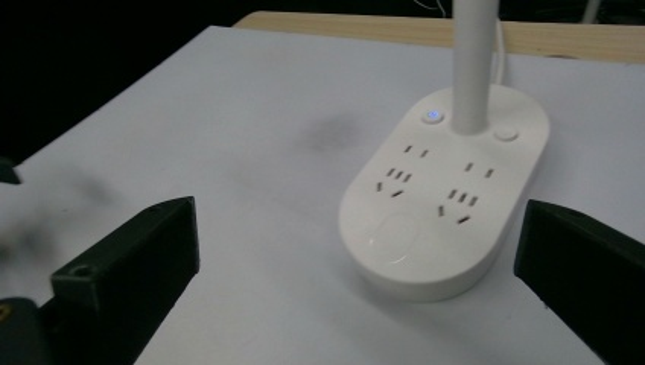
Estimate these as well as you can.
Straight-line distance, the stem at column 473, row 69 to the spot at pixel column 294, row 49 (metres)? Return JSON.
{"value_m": 0.311}
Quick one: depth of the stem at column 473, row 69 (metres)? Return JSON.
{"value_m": 0.192}
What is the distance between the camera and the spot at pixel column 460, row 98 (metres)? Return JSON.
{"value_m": 0.212}
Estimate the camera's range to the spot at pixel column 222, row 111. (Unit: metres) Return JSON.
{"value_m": 0.402}
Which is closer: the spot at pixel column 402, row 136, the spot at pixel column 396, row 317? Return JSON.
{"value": "spot at pixel column 396, row 317"}
